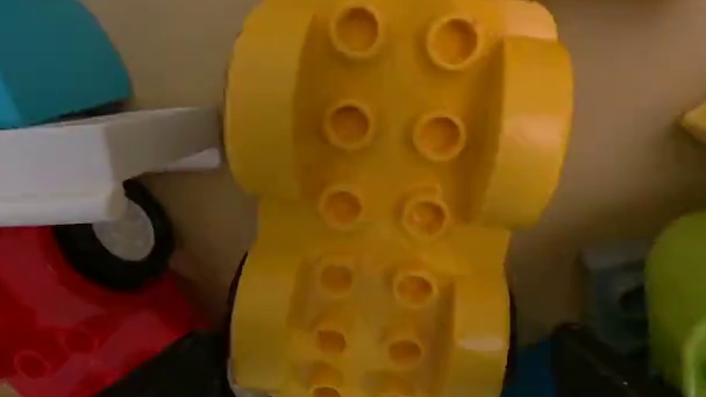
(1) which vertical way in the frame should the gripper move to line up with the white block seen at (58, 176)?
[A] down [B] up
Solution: [B]
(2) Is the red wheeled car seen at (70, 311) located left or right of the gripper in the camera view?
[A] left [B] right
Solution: [A]
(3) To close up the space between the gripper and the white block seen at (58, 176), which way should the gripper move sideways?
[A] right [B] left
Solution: [B]
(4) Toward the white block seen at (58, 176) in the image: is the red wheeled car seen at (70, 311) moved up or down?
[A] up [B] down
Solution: [A]
